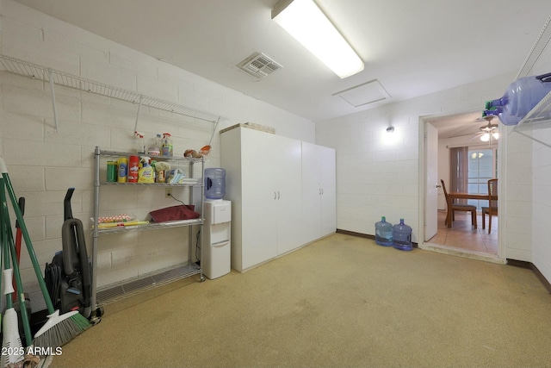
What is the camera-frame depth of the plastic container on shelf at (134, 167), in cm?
169.5
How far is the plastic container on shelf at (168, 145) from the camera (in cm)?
197.5
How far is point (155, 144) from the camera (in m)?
1.99
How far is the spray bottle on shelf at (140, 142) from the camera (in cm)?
198.9
